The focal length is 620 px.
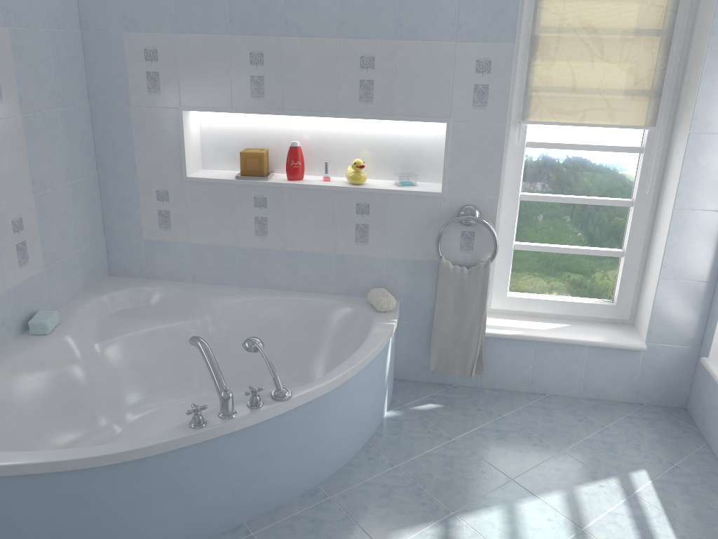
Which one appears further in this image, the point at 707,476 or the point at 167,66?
the point at 167,66

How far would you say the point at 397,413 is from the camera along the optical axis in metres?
2.96

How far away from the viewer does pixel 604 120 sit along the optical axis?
284 cm

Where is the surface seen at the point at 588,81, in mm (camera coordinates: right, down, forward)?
(1033, -847, 2797)

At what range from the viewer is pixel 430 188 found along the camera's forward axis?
9.72 feet

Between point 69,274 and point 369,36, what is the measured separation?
178cm

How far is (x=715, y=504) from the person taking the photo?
2430 millimetres

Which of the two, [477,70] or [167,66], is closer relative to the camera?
[477,70]

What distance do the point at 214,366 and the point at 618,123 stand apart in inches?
81.7

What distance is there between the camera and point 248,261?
3159mm

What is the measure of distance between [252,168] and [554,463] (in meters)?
1.93

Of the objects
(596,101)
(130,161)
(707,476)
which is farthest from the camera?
(130,161)

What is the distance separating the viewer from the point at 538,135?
2.94 meters

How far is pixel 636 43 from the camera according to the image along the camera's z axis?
107 inches

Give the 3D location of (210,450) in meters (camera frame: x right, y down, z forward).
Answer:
(-0.50, 0.60, 2.08)

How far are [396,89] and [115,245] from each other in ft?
5.44

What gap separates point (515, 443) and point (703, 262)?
119 centimetres

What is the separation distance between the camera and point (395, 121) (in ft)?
9.86

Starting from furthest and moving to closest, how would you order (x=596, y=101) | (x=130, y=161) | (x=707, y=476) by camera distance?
(x=130, y=161) → (x=596, y=101) → (x=707, y=476)

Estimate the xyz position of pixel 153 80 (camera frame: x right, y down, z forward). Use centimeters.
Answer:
(-96, -89, 292)

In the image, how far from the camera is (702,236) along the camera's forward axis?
2785mm

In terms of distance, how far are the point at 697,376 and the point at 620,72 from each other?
1.47 metres

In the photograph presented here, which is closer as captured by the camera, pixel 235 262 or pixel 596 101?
pixel 596 101
